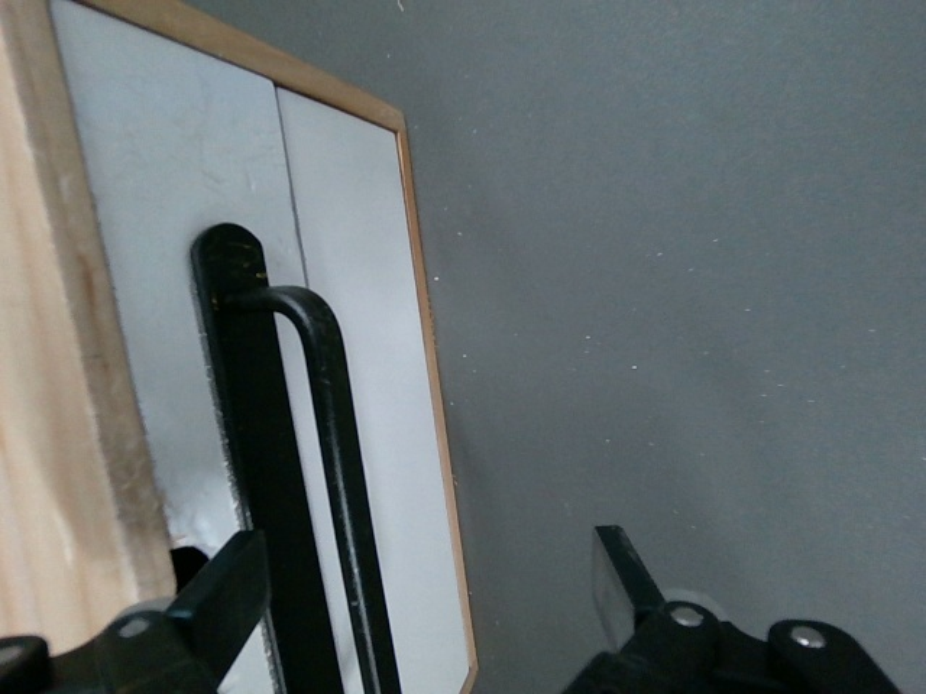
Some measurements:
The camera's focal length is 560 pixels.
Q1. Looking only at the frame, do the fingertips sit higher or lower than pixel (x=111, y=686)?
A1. Higher.

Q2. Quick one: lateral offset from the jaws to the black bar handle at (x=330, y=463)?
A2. Left 0.030 metres.

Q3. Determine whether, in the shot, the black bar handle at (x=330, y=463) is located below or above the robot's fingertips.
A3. Above.

